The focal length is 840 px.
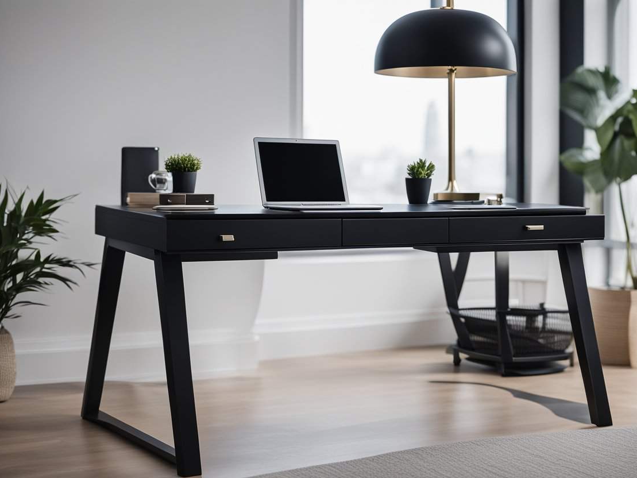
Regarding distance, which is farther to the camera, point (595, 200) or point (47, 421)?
point (595, 200)

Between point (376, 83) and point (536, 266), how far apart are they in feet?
4.39

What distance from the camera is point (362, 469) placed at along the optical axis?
1327 millimetres

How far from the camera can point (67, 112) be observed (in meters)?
3.67

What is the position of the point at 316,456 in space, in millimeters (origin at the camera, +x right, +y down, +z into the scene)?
(-7, 683, 2631)

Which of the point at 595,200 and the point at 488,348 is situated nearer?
the point at 488,348

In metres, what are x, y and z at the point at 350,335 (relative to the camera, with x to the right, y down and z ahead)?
(0.17, 0.51, 4.41)

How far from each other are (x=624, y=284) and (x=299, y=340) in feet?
5.75

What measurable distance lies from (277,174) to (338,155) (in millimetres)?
254

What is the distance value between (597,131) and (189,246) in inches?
104

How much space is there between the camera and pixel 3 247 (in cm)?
315

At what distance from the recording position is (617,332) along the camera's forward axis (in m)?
4.17

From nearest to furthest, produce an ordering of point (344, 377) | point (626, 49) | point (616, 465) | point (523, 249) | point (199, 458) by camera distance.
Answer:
point (616, 465) < point (199, 458) < point (523, 249) < point (344, 377) < point (626, 49)

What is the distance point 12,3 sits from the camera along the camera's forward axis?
354 cm

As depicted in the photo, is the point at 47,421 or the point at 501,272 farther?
the point at 501,272

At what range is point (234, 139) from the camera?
3999 millimetres

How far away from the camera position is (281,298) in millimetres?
4272

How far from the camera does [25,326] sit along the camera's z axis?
11.8 ft

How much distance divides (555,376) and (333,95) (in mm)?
1846

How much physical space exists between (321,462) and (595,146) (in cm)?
310

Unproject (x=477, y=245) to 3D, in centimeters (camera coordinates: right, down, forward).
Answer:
(55, 2, 288)

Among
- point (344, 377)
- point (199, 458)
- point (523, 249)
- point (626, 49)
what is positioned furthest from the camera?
point (626, 49)

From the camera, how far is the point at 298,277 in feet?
14.1
